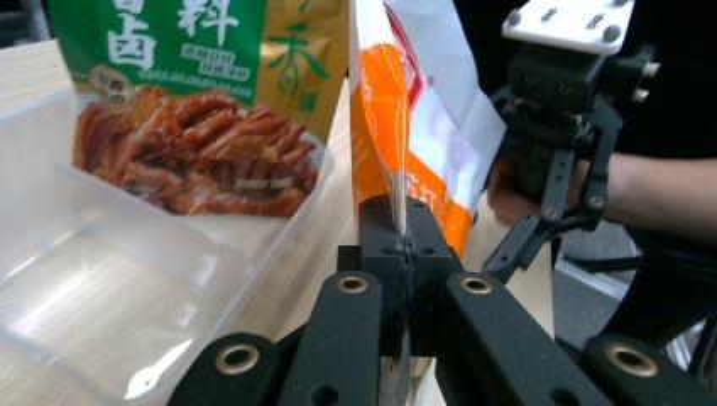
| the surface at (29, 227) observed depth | 21.8 cm. |
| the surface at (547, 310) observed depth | 31.8 cm. |
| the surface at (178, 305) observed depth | 22.9 cm. |
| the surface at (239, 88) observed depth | 21.8 cm. |
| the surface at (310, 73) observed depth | 23.0 cm. |
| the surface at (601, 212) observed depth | 18.9 cm. |
